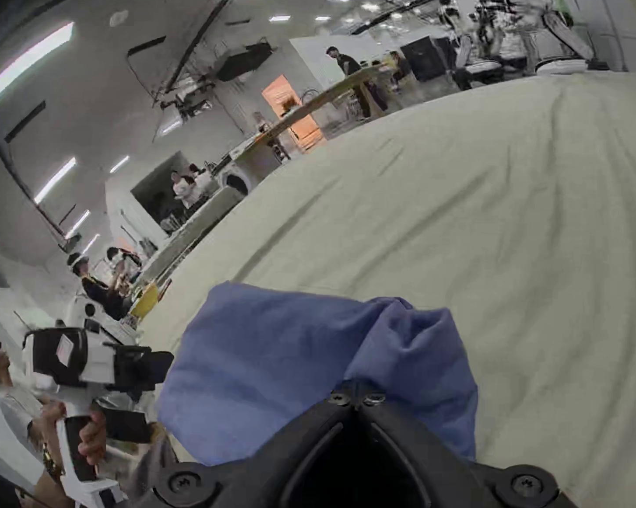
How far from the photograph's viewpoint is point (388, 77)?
197.02 inches

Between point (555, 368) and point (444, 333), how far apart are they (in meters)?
0.065

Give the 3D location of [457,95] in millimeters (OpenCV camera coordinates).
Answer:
(433, -545, 630)

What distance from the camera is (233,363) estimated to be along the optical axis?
137 mm

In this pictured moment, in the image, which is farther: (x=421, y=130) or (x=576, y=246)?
(x=421, y=130)

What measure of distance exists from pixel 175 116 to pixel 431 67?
7.805 m

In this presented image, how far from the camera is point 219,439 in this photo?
0.346 feet

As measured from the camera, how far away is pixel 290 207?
53.4cm

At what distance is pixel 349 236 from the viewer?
11.09 inches

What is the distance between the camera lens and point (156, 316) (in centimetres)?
65.1

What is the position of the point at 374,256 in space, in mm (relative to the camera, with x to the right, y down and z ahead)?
(52, 2, 225)

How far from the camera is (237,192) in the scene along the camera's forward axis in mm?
2270

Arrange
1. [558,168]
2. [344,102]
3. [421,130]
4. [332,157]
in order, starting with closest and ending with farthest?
1. [558,168]
2. [421,130]
3. [332,157]
4. [344,102]

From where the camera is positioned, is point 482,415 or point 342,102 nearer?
point 482,415

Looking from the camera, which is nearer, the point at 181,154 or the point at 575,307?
the point at 575,307

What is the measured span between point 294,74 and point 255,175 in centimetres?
540.9

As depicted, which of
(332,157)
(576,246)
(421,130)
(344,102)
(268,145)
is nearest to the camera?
(576,246)

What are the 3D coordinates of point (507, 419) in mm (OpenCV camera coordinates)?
(83, 74, 71)

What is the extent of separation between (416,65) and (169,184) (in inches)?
319.06

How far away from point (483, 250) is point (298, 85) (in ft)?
26.005

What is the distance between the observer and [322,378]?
115mm

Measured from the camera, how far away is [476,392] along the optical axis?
80 millimetres

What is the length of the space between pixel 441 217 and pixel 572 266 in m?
0.127
